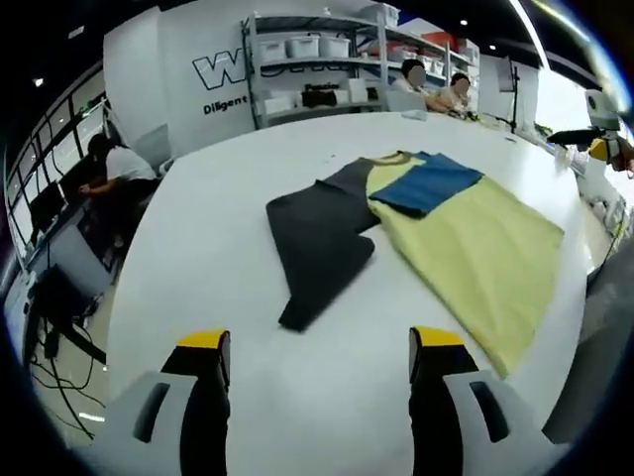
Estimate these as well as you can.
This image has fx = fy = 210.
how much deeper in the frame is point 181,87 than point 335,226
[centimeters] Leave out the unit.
120.9
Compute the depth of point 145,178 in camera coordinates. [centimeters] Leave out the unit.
119.5
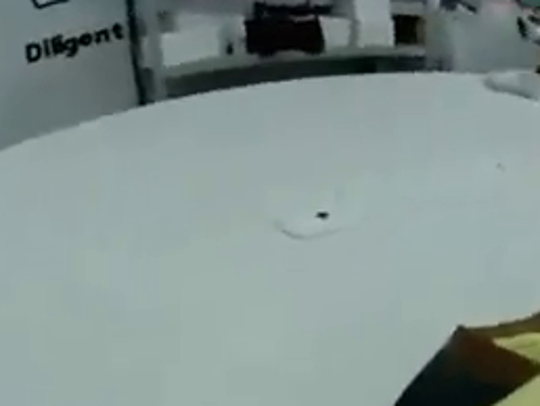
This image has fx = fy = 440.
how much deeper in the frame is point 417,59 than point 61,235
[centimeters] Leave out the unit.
233.7
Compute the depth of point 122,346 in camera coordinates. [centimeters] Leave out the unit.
21.7
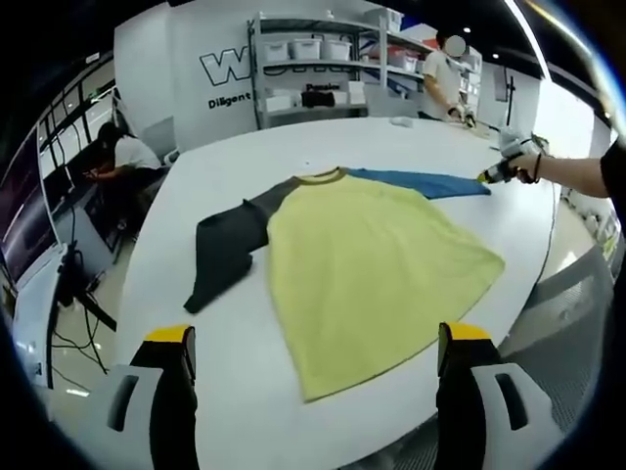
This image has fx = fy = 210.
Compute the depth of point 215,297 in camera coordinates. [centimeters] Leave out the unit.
25.2
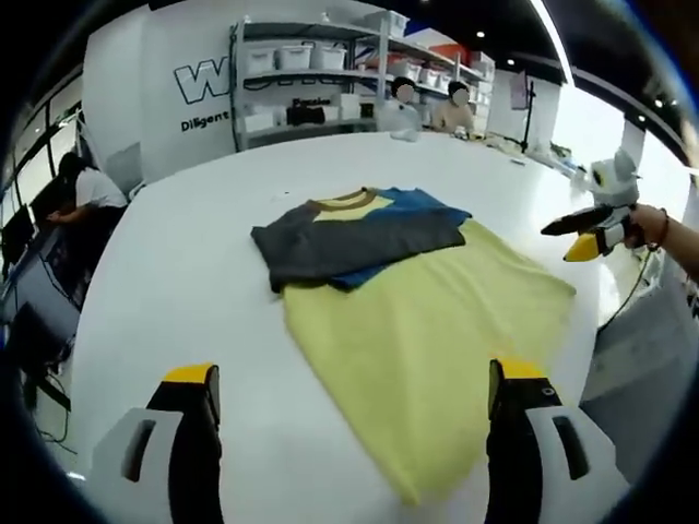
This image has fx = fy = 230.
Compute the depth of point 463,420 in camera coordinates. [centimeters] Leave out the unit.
14.0
